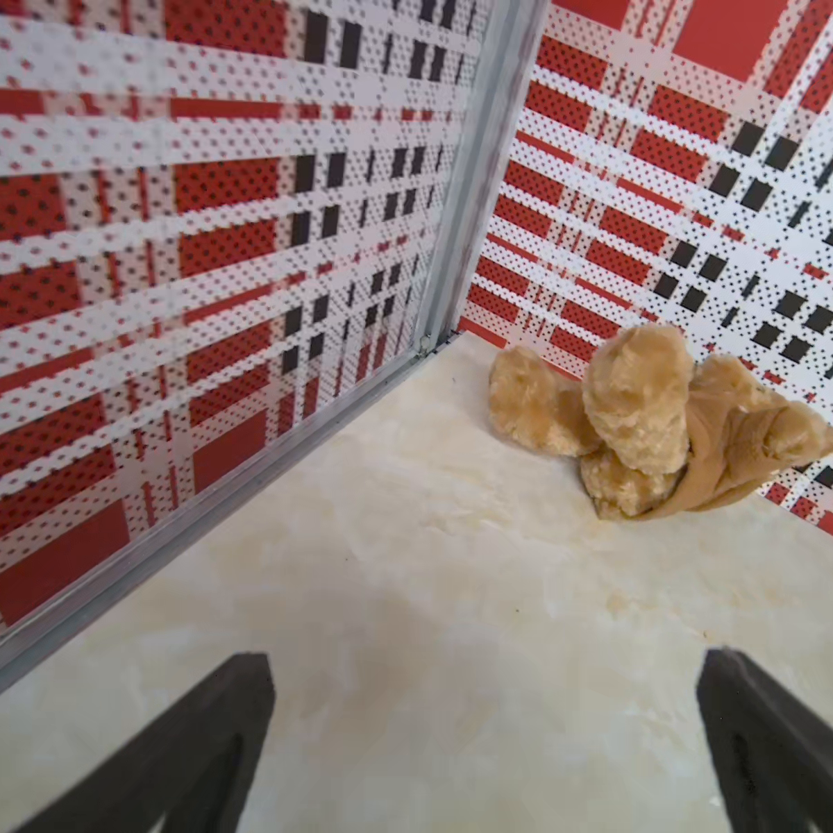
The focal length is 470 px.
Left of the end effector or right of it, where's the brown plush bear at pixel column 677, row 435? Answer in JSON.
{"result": "right"}

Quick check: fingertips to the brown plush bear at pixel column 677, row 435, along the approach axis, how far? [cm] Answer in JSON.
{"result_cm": 21.4}

